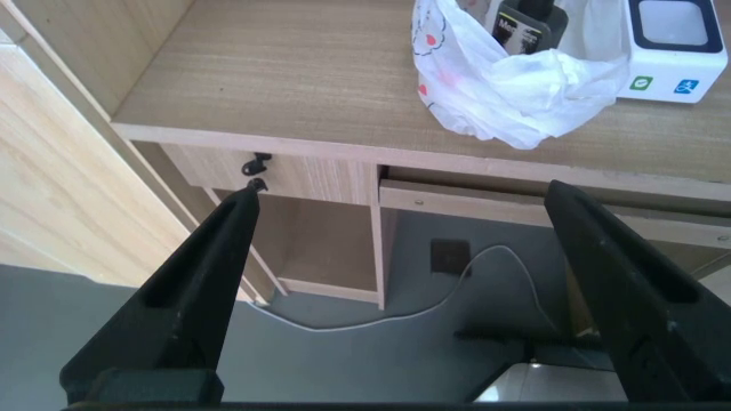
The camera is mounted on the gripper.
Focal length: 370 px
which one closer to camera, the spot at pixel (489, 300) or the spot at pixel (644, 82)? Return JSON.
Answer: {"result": "spot at pixel (644, 82)"}
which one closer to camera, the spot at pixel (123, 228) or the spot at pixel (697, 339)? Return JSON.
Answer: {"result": "spot at pixel (697, 339)"}
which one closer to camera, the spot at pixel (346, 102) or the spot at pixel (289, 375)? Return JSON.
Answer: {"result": "spot at pixel (346, 102)"}
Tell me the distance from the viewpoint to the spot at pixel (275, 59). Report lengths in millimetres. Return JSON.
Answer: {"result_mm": 492}
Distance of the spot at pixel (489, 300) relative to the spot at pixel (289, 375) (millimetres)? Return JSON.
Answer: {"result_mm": 573}
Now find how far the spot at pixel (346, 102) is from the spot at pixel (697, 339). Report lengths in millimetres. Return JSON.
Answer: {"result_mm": 416}
